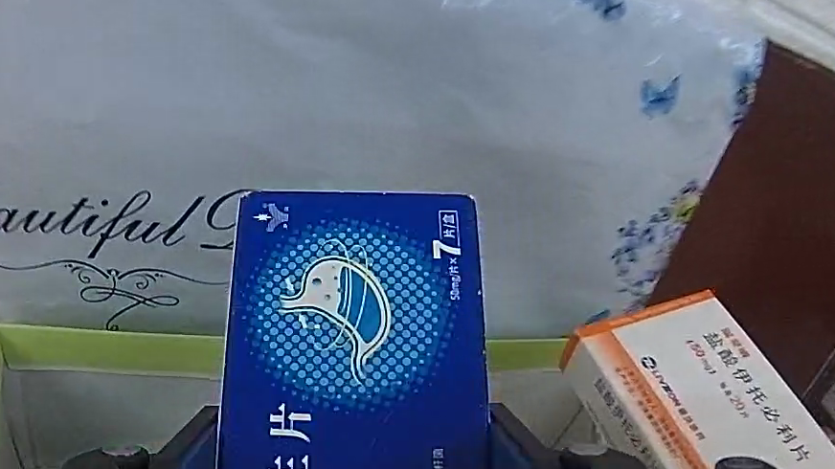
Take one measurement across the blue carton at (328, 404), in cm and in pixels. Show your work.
Actual size ≈ 5.0 cm
Edges: (222, 403), (488, 406)
Size in pixels = sqrt((488 - 222)^2 + (406 - 403)^2) = 266 px
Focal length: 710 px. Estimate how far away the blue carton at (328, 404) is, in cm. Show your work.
Depth = focal length * actual size / size in pixels = 710 * 5.0 / 266 = 13.3 cm
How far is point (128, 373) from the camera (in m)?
0.254
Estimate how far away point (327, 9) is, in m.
0.208
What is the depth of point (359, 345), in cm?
13.4
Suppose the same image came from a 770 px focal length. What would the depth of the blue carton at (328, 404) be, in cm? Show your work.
Depth = focal length * actual size / size in pixels = 770 * 5.0 / 266 = 14.5 cm
